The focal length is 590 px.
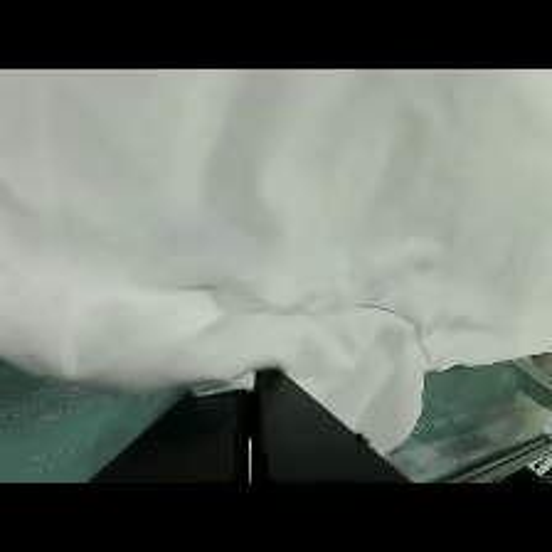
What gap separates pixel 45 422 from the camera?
6.09 inches

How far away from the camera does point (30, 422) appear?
5.97 inches

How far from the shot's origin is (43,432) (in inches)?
6.14

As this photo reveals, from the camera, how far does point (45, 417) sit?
154 millimetres
